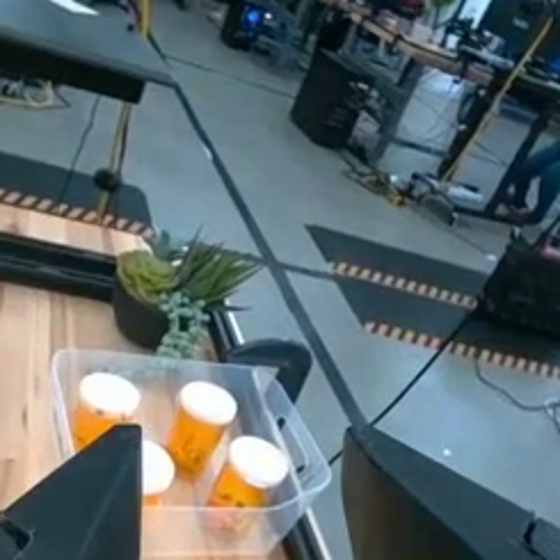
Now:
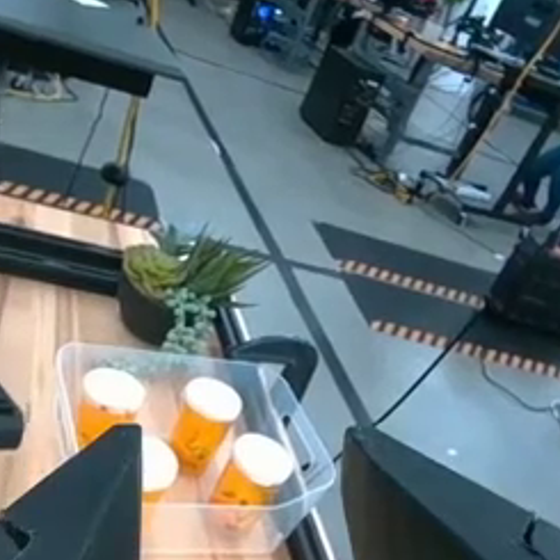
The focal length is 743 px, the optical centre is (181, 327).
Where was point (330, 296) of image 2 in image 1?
[323, 298]
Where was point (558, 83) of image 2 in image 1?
[547, 84]
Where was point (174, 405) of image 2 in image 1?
[170, 409]
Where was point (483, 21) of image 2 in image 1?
[471, 23]
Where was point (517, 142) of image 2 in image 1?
[507, 143]
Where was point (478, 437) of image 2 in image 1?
[473, 437]
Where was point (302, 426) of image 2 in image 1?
[297, 428]
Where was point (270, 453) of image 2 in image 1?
[266, 455]
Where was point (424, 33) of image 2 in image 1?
[412, 35]
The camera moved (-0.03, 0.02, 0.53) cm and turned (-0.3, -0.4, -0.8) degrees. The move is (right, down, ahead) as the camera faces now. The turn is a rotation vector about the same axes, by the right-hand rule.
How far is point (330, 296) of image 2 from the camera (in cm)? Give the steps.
In image 1: (323, 298)
Lens distortion: small
Without the rotation = (323, 298) rotated by (0.3, 0.4, 0.8) degrees = (329, 296)
Shift in x = 329 − 330 = -1 px, too small to triangulate
Depth by eye ≈ 314.0 cm
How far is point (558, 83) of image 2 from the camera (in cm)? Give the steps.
In image 1: (547, 84)
Lens distortion: small
Without the rotation = (547, 84) rotated by (0.3, 0.4, 0.8) degrees = (558, 84)
Shift in y = 84 − 83 = 1 px, too small to triangulate
Depth by eye ≈ 435.0 cm
